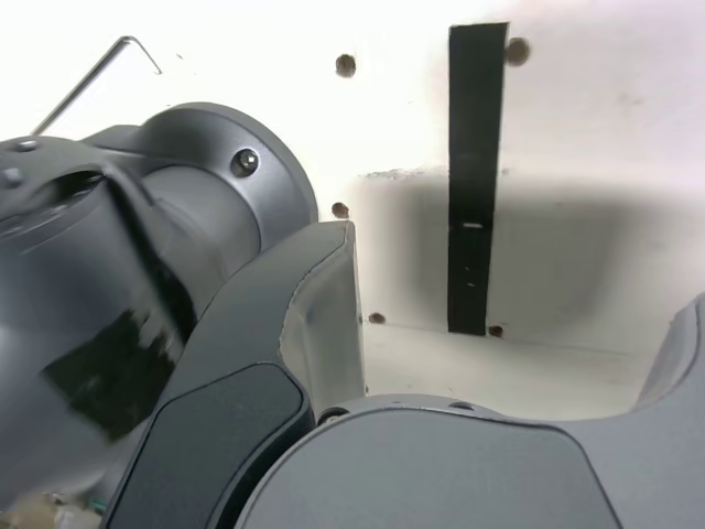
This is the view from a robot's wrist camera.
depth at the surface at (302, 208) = 8 inches
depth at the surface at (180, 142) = 8 inches
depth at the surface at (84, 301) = 5 inches
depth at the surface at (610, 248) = 7 inches
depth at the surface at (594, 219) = 7 inches
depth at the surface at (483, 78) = 6 inches
